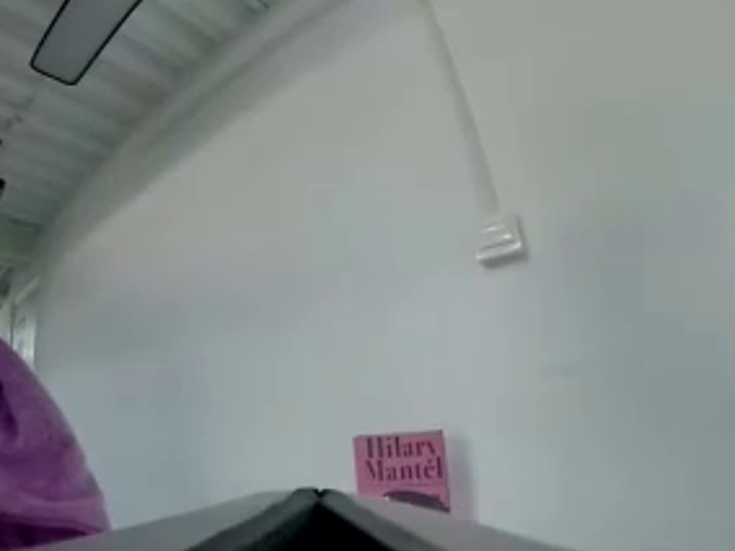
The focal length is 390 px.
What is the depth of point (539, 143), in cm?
67.7
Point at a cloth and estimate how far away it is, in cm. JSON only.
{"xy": [34, 495], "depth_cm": 17.6}
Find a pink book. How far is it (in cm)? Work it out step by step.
Position in the image: (402, 466)
Edges: (355, 472), (446, 472)
Size in pixels = 446 - 355 = 91 px
Real size ≈ 15.6 cm
Distance = focal length × real size / size in pixels = 390 × 15.6 / 91 = 66.9 cm
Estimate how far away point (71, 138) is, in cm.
195.7
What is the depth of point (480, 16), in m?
0.784
